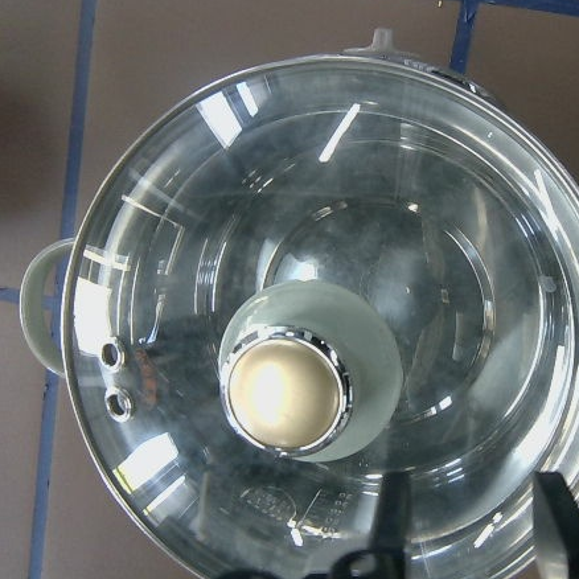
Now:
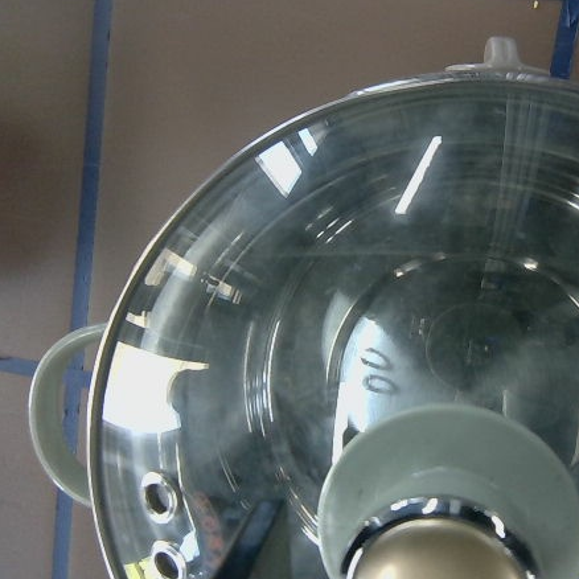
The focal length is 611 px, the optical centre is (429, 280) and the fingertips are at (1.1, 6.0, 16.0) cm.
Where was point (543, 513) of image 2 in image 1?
[371, 354]
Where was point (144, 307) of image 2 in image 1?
[106, 222]
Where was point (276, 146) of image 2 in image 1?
[213, 96]
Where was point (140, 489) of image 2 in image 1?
[99, 349]
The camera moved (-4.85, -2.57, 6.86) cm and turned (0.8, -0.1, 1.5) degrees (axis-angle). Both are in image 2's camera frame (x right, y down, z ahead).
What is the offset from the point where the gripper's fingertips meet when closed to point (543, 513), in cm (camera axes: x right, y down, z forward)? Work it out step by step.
In image 1: (371, 354)
Lens distortion: small
With the camera's turn undone = (371, 354) rotated by (-0.8, 0.1, -1.5) degrees = (374, 364)
Shift in x = 374 − 543 = -169 px
Pixels from centre = 374 − 429 = -55 px
Depth = (focal length × move right − pixels from centre × move ahead) ÷ shift = (611 × (-4.85) − (-55) × 6.86) ÷ (-169) = (-2963.35 − (-377.3)) ÷ (-169) = -2586.05 ÷ (-169) = 15.3 cm
Right of the camera = (x − centre x) × depth ÷ focal length = (543 − 429) × 15.3 ÷ 611 = 2.9 cm
Down from the camera = (y − centre y) × depth ÷ focal length = (513 − 280) × 15.3 ÷ 611 = 5.8 cm
From the fingertips = (right, down, depth) − fingertips = (2.9, 5.8, 15.3) − (1.1, 6.0, 16.0) = (1.8, -0.2, -0.7) cm
Would the fingertips close on that exact spot? yes
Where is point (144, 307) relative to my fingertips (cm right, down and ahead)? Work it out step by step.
In image 1: (106, 222)
Lens distortion: small
With the camera's turn undone = (106, 222) rotated by (-0.8, 0.1, -1.5) degrees = (106, 239)
Shift in y = 239 − 307 = -68 px
Pixels from centre = 239 − 280 = -41 px
Depth = (focal length × move down − pixels from centre × move ahead) ÷ shift = (611 × (-2.57) − (-41) × 6.86) ÷ (-68) = (-1570.27 − (-281.26)) ÷ (-68) = -1289.01 ÷ (-68) = 19.0 cm
Right of the camera = (x − centre x) × depth ÷ focal length = (144 − 429) × 19.0 ÷ 611 = -8.9 cm
Down from the camera = (y − centre y) × depth ÷ focal length = (307 − 280) × 19.0 ÷ 611 = 0.8 cm
From the fingertips = (right, down, depth) − fingertips = (-8.9, 0.8, 19.0) − (1.1, 6.0, 16.0) = (-10.0, -5.2, 3.0) cm
Would the fingertips close on that exact spot? no
